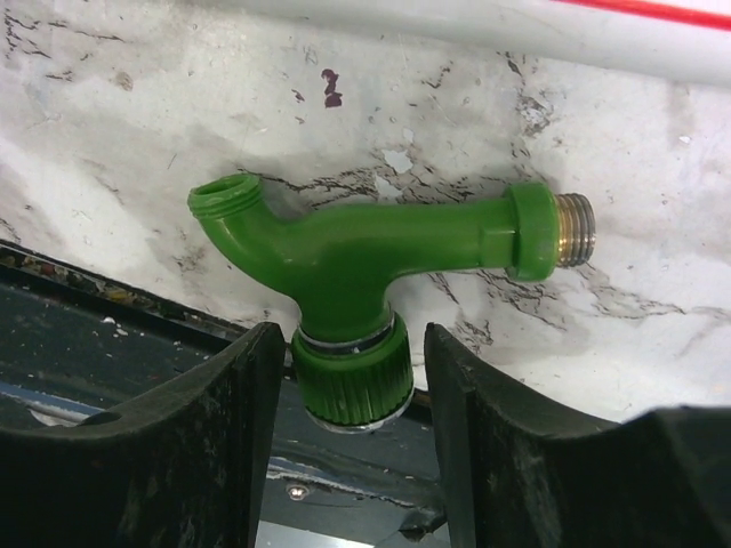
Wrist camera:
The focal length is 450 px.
From this vantage point, how far off is point x=179, y=283? [cm] Leave out the unit. 15
Depth reading at point x=362, y=172? [cm] Leave out the unit. 13
Depth estimate for the bright green faucet located at x=344, y=257, please. [cm] Leave out the unit. 12
